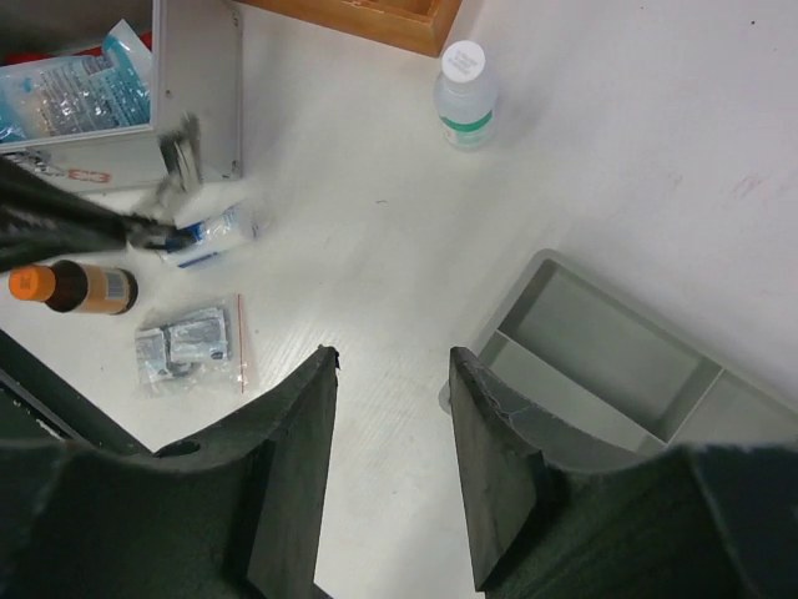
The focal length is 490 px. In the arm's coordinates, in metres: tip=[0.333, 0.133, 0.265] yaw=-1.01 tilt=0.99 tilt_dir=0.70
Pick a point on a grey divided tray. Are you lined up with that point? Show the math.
Grey divided tray: at (600, 362)
Going straight down, the gripper lands at: (457, 348)
Error right in the image: about 0.110 m
Error up in the image: about -0.010 m
Image right, in the arm's axes = (cos(yaw), sin(yaw)) = (cos(-1.01), sin(-1.01)) = (0.532, -0.847)
Image up, in the arm's axes = (-sin(yaw), cos(yaw)) = (0.847, 0.532)
Move = error right * image right + error up * image up = 0.110 * (0.532, -0.847) + (-0.010) * (0.847, 0.532) = (0.050, -0.098) m
Target = tip + move = (0.333, 0.133) + (0.050, -0.098) = (0.383, 0.035) m
Length of the move = sqrt(0.050^2 + (-0.098)^2) = 0.110 m
Lined up (within 0.02 m)? 0.110 >= 0.02, so no
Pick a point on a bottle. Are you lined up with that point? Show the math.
Bottle: at (67, 286)
Going straight down, the gripper lands at: (457, 348)
Error right in the image: about -0.309 m
Error up in the image: about 0.049 m
Image right, in the arm's axes = (cos(yaw), sin(yaw)) = (cos(-1.01), sin(-1.01)) = (0.532, -0.847)
Image up, in the arm's axes = (-sin(yaw), cos(yaw)) = (0.847, 0.532)
Move = error right * image right + error up * image up = -0.309 * (0.532, -0.847) + 0.049 * (0.847, 0.532) = (-0.123, 0.288) m
Target = tip + move = (0.333, 0.133) + (-0.123, 0.288) = (0.210, 0.421) m
Length of the move = sqrt((-0.123)^2 + 0.288^2) = 0.313 m
Lined up (within 0.02 m)? 0.313 >= 0.02, so no
